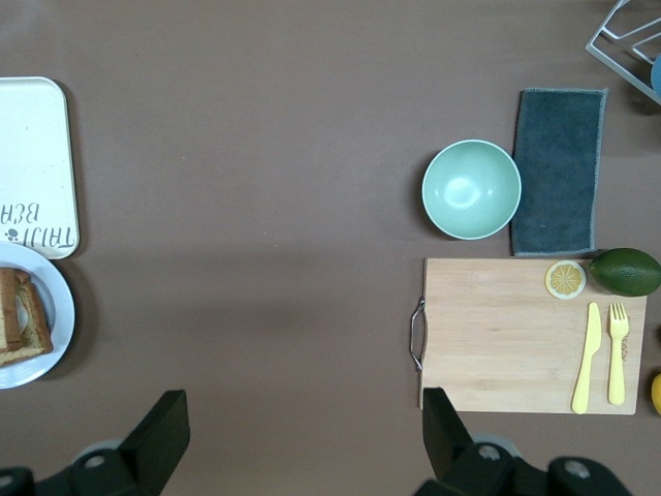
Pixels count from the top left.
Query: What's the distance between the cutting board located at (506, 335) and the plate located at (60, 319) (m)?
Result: 0.669 meters
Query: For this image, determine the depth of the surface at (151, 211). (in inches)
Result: 23.6 inches
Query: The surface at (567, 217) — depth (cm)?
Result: 58.5 centimeters
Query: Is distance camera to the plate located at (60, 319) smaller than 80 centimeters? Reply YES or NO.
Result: YES
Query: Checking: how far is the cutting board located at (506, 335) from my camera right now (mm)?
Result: 598 millimeters
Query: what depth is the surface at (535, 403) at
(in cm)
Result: 60.8 centimeters
